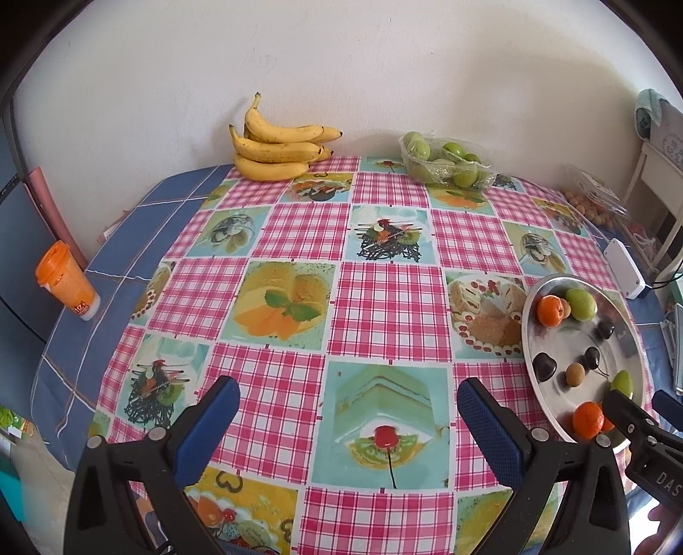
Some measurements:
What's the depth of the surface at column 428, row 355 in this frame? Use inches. 9.4
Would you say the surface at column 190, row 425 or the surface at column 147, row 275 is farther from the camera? surface at column 147, row 275
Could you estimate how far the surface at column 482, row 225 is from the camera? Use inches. 13.9
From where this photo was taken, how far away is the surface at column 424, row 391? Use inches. 8.6
